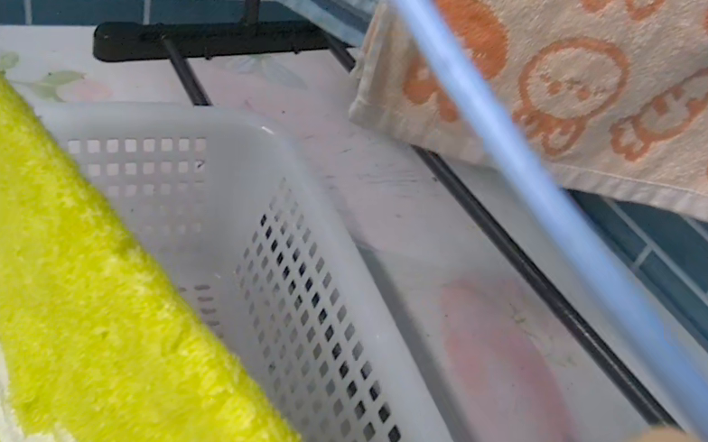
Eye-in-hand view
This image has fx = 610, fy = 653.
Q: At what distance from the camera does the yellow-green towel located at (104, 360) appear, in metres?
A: 0.148 meters.
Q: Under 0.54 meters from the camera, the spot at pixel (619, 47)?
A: Yes.
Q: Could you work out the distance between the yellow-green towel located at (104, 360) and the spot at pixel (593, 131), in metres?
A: 0.271 meters.
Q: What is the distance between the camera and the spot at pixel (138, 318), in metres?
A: 0.142 meters.
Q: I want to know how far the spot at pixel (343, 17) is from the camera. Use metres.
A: 0.436 meters.
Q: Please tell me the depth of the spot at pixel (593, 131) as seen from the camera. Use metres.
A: 0.329 meters.
